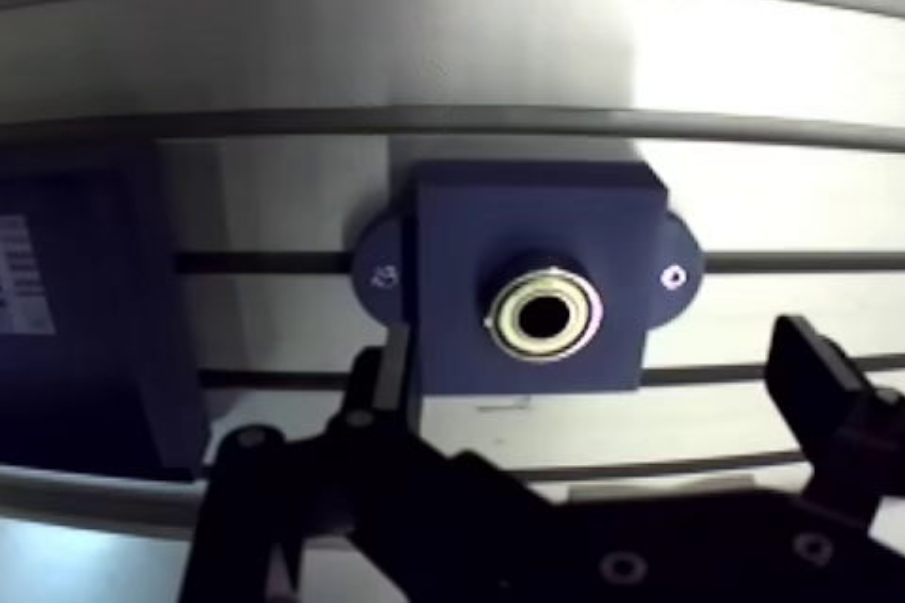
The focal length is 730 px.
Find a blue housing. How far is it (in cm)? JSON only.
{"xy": [453, 245], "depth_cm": 21.6}
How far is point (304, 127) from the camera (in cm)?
22.6
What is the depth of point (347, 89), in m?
0.22
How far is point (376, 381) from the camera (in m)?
0.14
